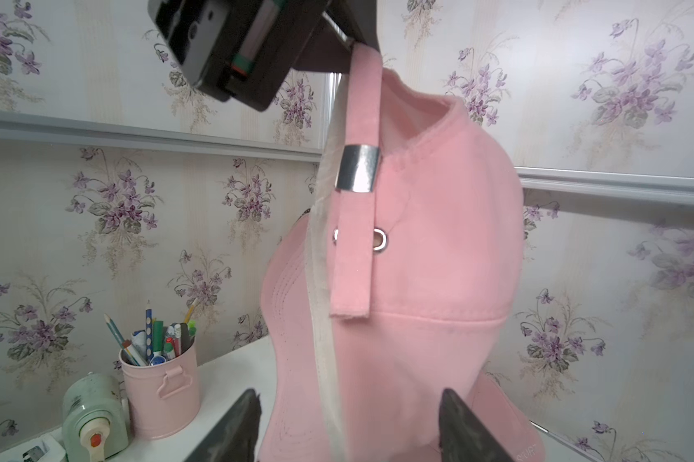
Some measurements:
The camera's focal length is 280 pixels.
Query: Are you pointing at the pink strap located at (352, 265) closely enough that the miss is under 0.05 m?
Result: yes
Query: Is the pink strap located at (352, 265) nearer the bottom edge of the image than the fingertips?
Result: No.
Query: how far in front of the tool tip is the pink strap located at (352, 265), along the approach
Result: I'd say 4.5 cm.
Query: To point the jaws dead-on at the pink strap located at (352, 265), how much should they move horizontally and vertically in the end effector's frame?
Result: You'd move 0.3 cm to the right and 2.5 cm up.
